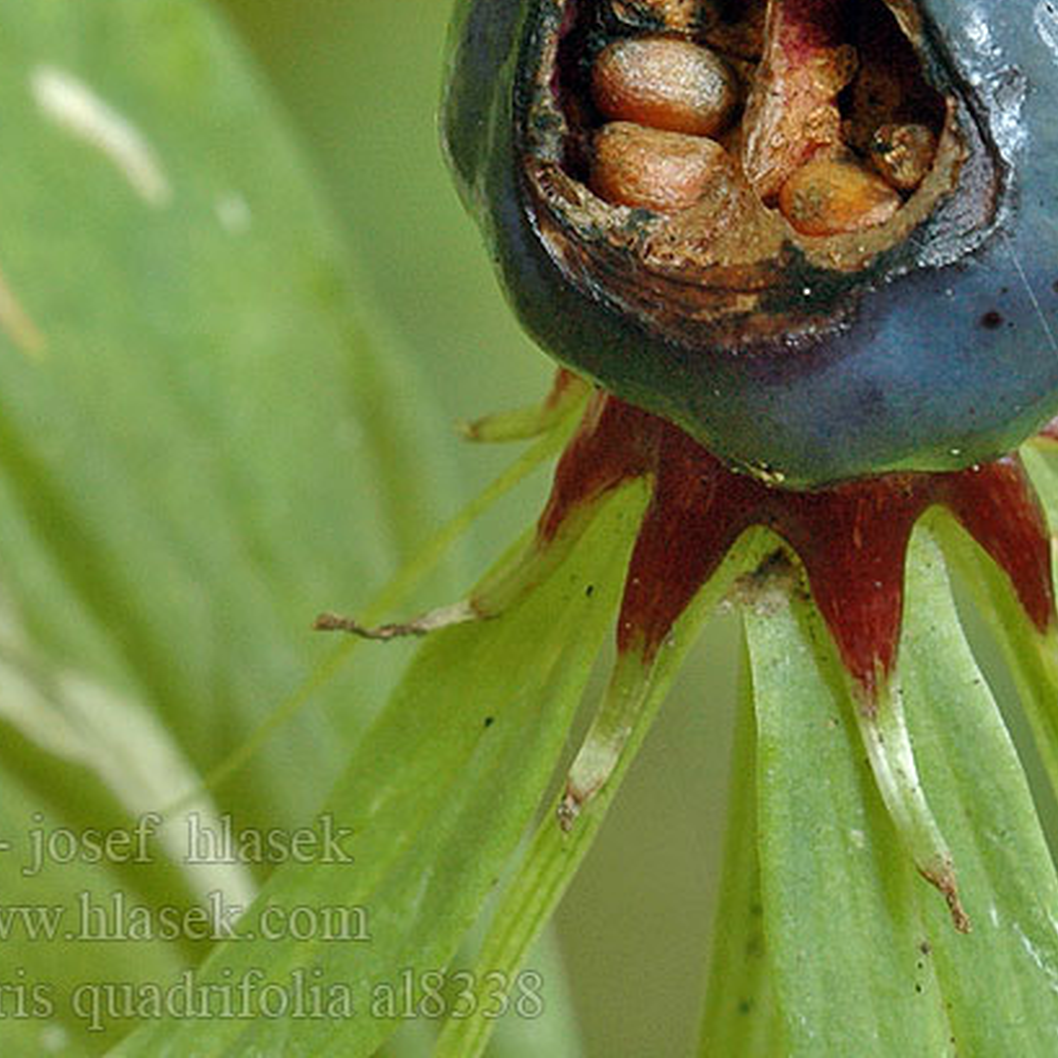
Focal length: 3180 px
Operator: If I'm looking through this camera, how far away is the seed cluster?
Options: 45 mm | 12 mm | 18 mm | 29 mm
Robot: 45 mm
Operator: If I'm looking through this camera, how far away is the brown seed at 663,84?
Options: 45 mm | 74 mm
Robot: 45 mm
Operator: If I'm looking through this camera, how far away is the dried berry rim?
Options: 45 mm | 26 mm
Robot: 45 mm
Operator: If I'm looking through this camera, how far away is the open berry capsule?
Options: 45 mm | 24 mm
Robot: 45 mm
